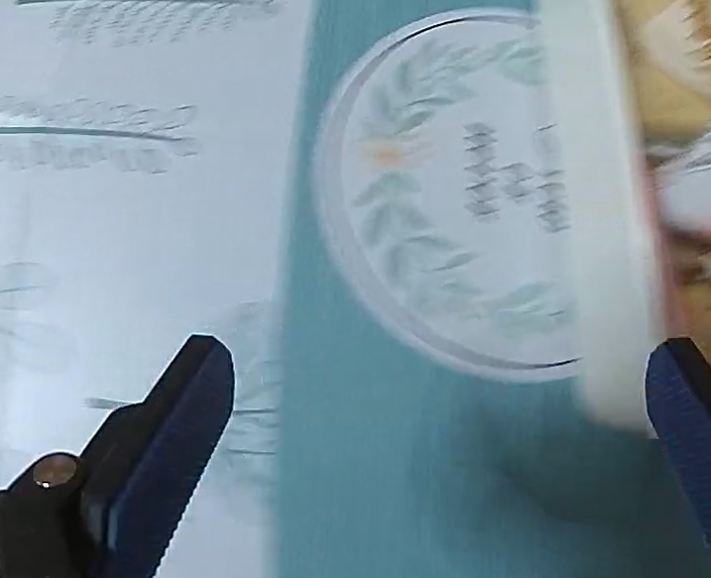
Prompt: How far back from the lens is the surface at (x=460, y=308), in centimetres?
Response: I'd say 28.7 cm.

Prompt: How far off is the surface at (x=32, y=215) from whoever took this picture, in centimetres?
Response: Its depth is about 27.9 cm.

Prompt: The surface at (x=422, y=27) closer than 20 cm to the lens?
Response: Nope.

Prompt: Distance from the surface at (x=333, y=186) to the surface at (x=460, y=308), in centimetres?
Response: roughly 8.3 cm

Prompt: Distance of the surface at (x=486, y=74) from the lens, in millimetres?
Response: Maybe 313 mm.

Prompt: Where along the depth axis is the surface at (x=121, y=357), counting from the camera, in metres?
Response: It's about 0.270 m away.

